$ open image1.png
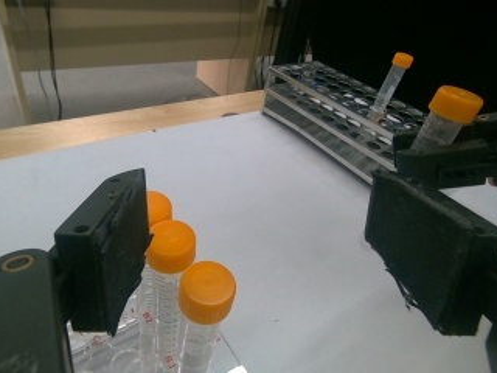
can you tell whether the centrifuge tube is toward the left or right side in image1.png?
right
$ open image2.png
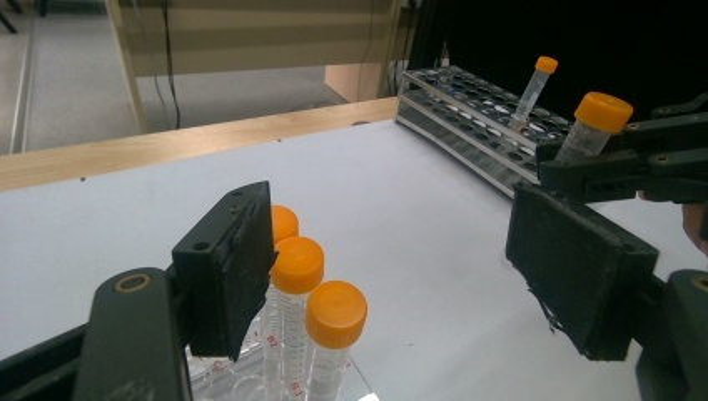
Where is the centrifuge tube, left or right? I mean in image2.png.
right
